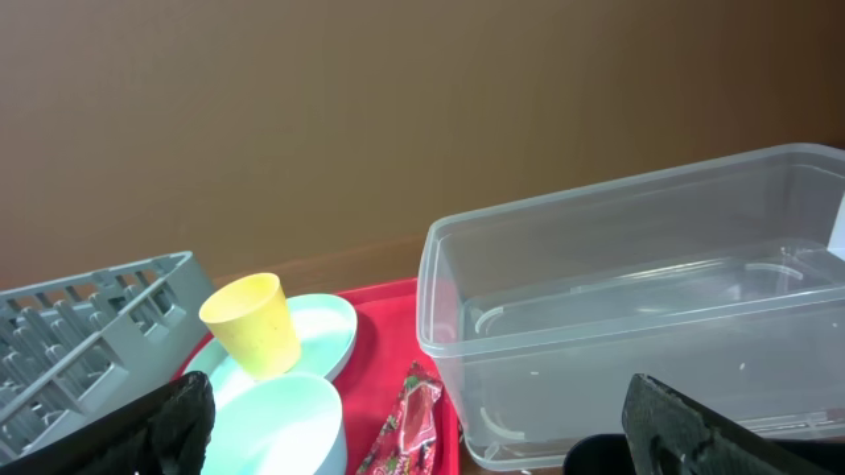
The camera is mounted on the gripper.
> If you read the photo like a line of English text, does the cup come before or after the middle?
Before.
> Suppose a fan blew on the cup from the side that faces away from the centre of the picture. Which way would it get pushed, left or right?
Right.
